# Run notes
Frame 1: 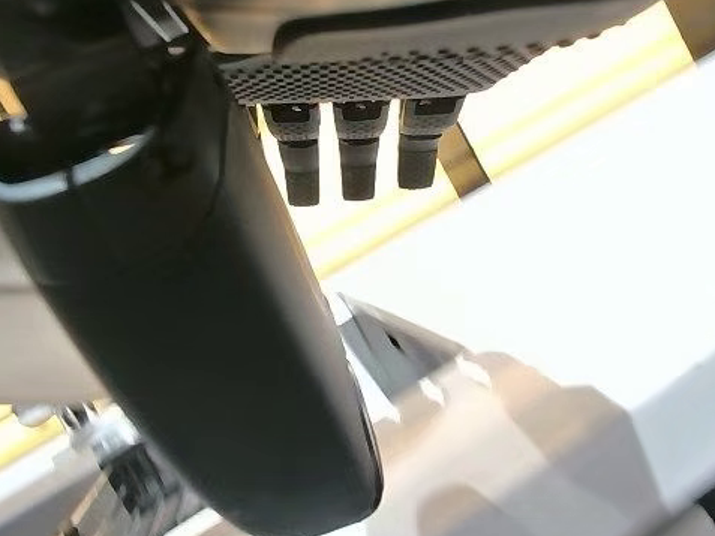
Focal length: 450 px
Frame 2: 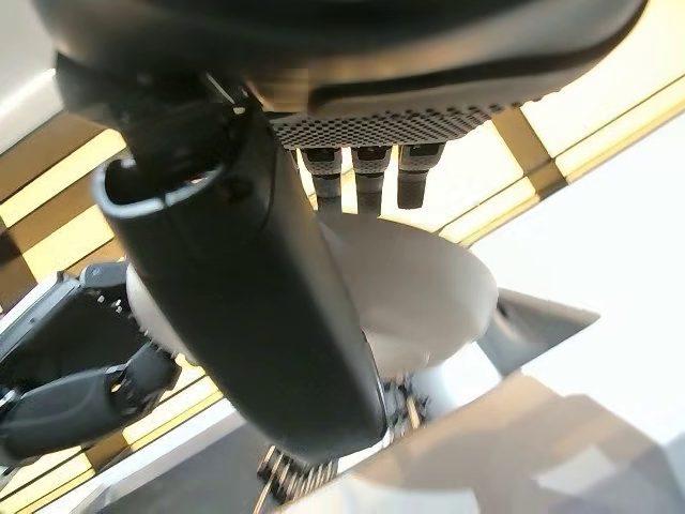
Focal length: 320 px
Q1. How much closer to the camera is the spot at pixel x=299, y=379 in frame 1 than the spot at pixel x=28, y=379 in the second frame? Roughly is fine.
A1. 5 in

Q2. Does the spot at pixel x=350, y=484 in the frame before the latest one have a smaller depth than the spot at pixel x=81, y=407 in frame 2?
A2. yes

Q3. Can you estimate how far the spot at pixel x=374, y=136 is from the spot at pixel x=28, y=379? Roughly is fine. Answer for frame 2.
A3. around 9 in

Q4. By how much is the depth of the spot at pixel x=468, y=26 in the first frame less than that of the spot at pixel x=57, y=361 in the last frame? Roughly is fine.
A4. 5 in

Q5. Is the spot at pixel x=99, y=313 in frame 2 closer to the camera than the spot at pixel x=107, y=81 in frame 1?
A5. no

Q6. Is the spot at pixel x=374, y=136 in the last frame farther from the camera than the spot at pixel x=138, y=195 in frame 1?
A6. yes

